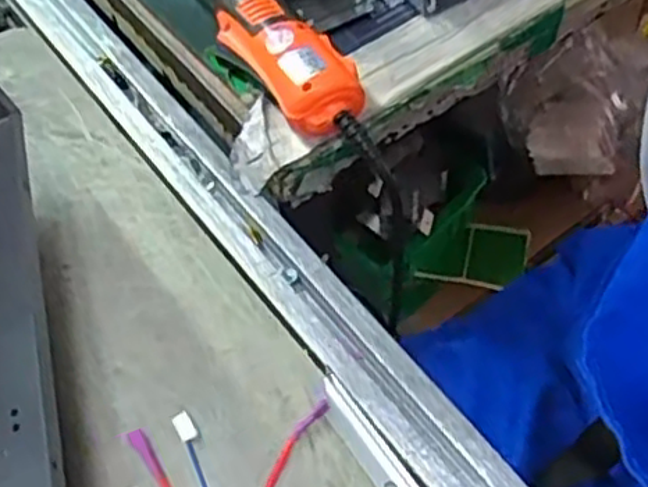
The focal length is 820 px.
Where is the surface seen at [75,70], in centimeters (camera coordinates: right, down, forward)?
(-17.7, -12.2, 59.1)

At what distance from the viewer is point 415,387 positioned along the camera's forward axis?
43.9 centimetres

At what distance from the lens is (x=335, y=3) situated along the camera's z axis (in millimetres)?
568

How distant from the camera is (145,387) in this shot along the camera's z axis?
439 millimetres

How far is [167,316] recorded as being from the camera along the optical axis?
46.4 cm

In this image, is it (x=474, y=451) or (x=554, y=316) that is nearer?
(x=474, y=451)

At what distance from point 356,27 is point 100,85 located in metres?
0.181

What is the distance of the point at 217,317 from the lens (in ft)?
1.515

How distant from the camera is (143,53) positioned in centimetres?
59.6

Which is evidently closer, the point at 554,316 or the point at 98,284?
the point at 98,284

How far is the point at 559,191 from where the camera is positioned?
94.0cm

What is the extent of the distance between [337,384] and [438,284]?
0.475m

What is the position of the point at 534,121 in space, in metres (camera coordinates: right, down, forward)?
(0.227, -0.130, 0.910)

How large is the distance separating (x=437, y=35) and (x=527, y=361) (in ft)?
0.721

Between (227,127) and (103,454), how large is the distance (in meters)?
0.231

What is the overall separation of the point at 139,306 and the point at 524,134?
0.569m

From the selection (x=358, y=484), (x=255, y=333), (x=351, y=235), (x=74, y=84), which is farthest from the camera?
(x=351, y=235)

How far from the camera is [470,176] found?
89.9 cm

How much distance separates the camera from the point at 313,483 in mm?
406

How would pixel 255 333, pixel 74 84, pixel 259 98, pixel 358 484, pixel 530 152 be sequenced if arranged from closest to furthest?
pixel 358 484
pixel 255 333
pixel 259 98
pixel 74 84
pixel 530 152

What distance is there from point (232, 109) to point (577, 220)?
0.542 metres

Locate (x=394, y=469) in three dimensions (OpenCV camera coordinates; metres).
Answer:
(0.036, 0.115, 0.409)

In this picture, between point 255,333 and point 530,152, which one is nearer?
point 255,333
